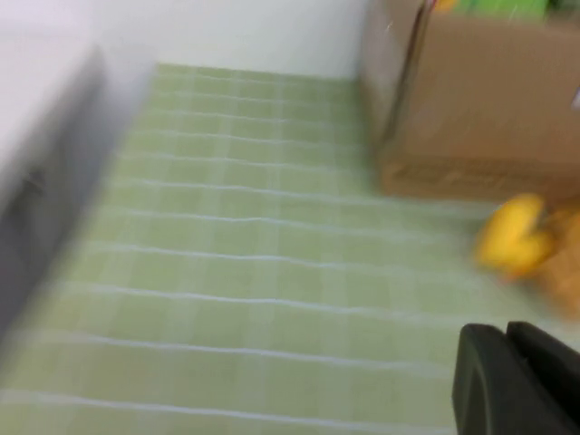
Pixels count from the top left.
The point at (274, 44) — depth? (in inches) about 23.2 in
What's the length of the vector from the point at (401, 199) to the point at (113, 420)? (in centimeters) about 28.3 cm
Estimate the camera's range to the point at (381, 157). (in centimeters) about 44.6 cm
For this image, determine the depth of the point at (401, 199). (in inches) about 17.9 in
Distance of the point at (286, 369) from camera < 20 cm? no
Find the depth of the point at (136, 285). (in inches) about 13.6 in
